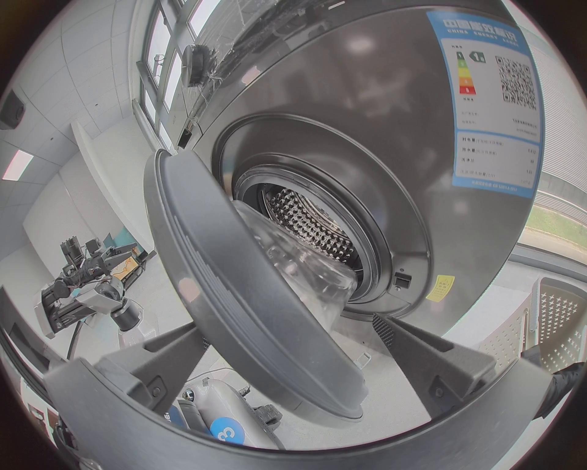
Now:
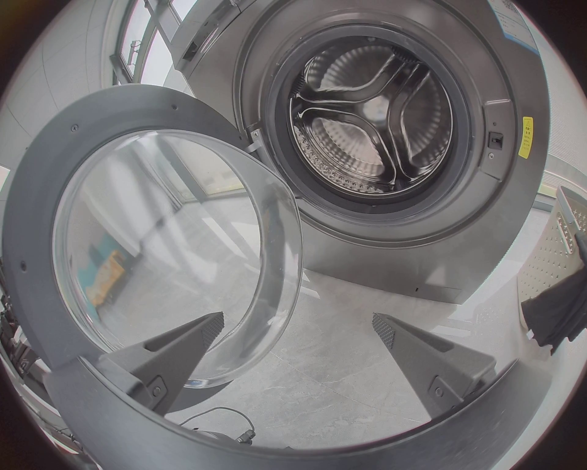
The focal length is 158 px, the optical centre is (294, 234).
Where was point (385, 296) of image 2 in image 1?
[343, 339]
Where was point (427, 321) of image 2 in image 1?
[371, 369]
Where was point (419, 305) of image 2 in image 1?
[369, 353]
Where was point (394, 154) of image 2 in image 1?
hidden
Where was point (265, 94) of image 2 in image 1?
[234, 199]
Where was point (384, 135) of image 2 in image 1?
hidden
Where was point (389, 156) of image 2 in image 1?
hidden
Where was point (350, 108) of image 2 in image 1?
hidden
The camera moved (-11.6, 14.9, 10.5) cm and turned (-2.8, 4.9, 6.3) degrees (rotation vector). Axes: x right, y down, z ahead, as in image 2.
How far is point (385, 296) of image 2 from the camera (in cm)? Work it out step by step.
Same point in image 1: (343, 339)
Lens distortion: too large to triangulate
Depth by eye ≈ 44.9 cm
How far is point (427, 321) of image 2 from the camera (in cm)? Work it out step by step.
Same point in image 1: (371, 369)
Lens distortion: too large to triangulate
Depth by eye ≈ 33.8 cm
